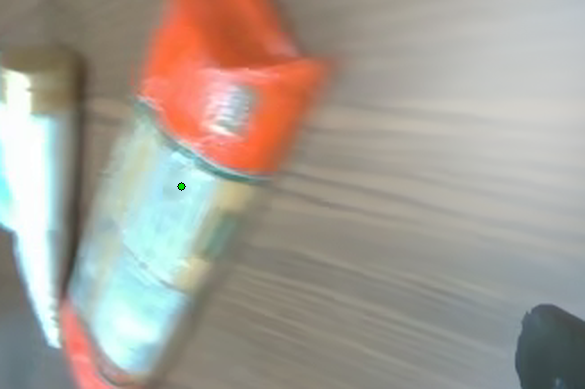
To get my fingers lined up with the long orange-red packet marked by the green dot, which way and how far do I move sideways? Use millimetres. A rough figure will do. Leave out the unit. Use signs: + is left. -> +28
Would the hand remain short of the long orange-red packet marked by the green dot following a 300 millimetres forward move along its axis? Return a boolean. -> False
